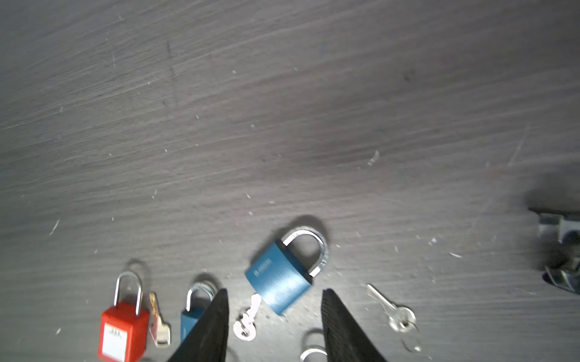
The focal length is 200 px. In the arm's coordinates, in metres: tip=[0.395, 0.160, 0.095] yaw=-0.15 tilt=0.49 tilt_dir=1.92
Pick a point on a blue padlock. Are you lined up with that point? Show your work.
Blue padlock: at (278, 278)
Where the gripper would land: (300, 241)
Error right in the picture ~ -0.015 m
Error up in the picture ~ -0.023 m
Picture right, in the arm's axes = (cos(yaw), sin(yaw)) = (cos(-0.15), sin(-0.15)) = (0.989, -0.149)
Picture up, in the arm's axes = (-sin(yaw), cos(yaw)) = (0.149, 0.989)
Move = error right * picture right + error up * picture up = -0.015 * (0.989, -0.149) + (-0.023) * (0.149, 0.989) = (-0.018, -0.021) m
New position = tip + move = (0.395, 0.160) + (-0.018, -0.021) = (0.377, 0.139) m
Length of the move = sqrt((-0.018)**2 + (-0.021)**2) = 0.028 m
Lined up (within 0.02 m)? 0.028 >= 0.02, so no
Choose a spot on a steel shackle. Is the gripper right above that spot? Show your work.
Steel shackle: at (127, 273)
Where the gripper would land: (300, 241)
Error right in the picture ~ -0.168 m
Error up in the picture ~ -0.038 m
Picture right, in the arm's axes = (cos(yaw), sin(yaw)) = (cos(-0.15), sin(-0.15)) = (0.989, -0.149)
Picture up, in the arm's axes = (-sin(yaw), cos(yaw)) = (0.149, 0.989)
Move = error right * picture right + error up * picture up = -0.168 * (0.989, -0.149) + (-0.038) * (0.149, 0.989) = (-0.172, -0.013) m
New position = tip + move = (0.395, 0.160) + (-0.172, -0.013) = (0.223, 0.147) m
Length of the move = sqrt((-0.172)**2 + (-0.013)**2) = 0.172 m
Lined up (within 0.02 m)? 0.172 >= 0.02, so no
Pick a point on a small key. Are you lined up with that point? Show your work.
Small key: at (160, 329)
Where the gripper would land: (300, 241)
Error right in the picture ~ -0.143 m
Error up in the picture ~ -0.095 m
Picture right, in the arm's axes = (cos(yaw), sin(yaw)) = (cos(-0.15), sin(-0.15)) = (0.989, -0.149)
Picture up, in the arm's axes = (-sin(yaw), cos(yaw)) = (0.149, 0.989)
Move = error right * picture right + error up * picture up = -0.143 * (0.989, -0.149) + (-0.095) * (0.149, 0.989) = (-0.156, -0.073) m
New position = tip + move = (0.395, 0.160) + (-0.156, -0.073) = (0.239, 0.087) m
Length of the move = sqrt((-0.156)**2 + (-0.073)**2) = 0.172 m
Lined up (within 0.02 m)? 0.172 >= 0.02, so no
